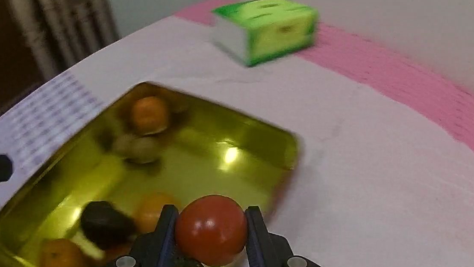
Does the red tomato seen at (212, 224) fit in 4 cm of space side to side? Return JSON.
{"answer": true}
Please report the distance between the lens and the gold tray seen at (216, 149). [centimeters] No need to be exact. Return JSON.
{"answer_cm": 25}
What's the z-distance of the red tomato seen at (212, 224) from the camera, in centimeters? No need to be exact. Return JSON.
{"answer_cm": 10}
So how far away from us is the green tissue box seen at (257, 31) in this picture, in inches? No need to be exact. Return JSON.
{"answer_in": 12}
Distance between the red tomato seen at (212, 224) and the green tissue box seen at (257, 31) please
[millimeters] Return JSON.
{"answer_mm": 282}
